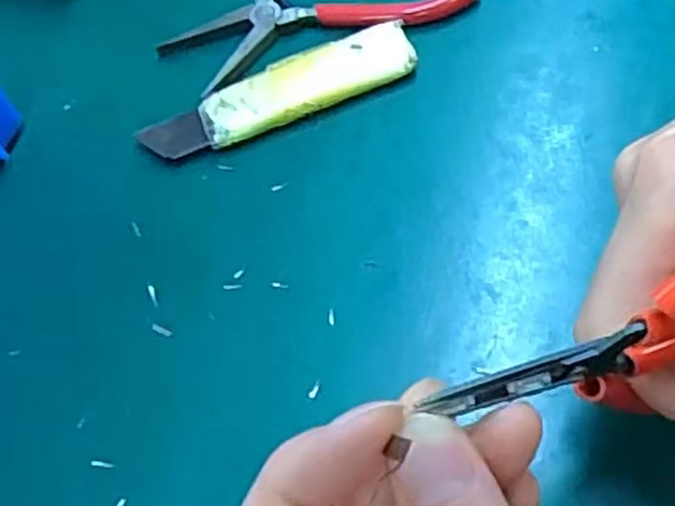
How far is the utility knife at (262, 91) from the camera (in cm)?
30.4
